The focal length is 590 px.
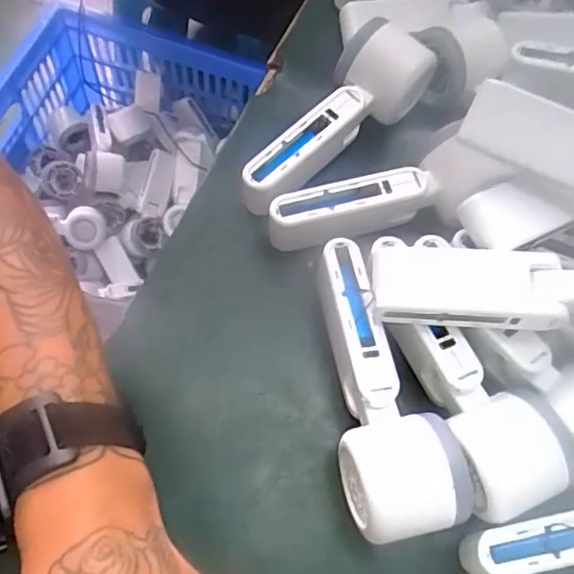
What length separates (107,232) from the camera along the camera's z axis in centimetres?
87.0

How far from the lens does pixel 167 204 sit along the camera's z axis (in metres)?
0.854

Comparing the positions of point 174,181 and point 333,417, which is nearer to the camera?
point 333,417

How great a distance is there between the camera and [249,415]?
34.2cm

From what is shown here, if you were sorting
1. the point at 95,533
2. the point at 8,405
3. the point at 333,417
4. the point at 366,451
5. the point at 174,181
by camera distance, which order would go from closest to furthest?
the point at 95,533 < the point at 8,405 < the point at 366,451 < the point at 333,417 < the point at 174,181

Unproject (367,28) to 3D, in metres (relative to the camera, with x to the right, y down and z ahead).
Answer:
(0.055, -0.176, 0.399)

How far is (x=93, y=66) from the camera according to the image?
2.928 feet

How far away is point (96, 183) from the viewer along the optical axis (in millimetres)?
846

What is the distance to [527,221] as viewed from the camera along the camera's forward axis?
13.97 inches

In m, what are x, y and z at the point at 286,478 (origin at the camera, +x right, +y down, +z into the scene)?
(-0.001, 0.109, 0.338)

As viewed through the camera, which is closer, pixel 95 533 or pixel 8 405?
pixel 95 533

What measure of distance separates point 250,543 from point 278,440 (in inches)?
2.22

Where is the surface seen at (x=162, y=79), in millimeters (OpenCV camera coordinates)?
(-191, -317, 889)

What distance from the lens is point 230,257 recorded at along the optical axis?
0.383 metres

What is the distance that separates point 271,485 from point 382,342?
10.2 centimetres

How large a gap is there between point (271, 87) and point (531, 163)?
19.3cm

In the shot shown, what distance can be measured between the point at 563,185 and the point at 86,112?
0.804 m

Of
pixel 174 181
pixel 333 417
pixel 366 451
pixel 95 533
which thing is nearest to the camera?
pixel 95 533

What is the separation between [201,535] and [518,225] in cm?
25.5

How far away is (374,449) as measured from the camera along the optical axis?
1.014 ft

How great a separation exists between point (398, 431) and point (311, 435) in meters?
0.059

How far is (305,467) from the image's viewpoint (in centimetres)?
34.3

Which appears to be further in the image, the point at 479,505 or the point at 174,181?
the point at 174,181
